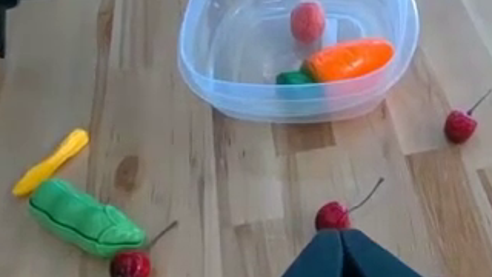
Does dragging the red cherry seen at 131,262 leftward take it away from the middle of the image?
[A] yes [B] no
Answer: A
Which is nearer the right edge of the frame, the orange toy carrot or the green pepper seen at 80,219?
[A] the green pepper [B] the orange toy carrot
Answer: B
If a zoomed-in crop is centered on the green pepper seen at 80,219 and I want it on the orange toy carrot instead, which way do I slide the crop, left or right?
[A] left [B] right
Answer: B
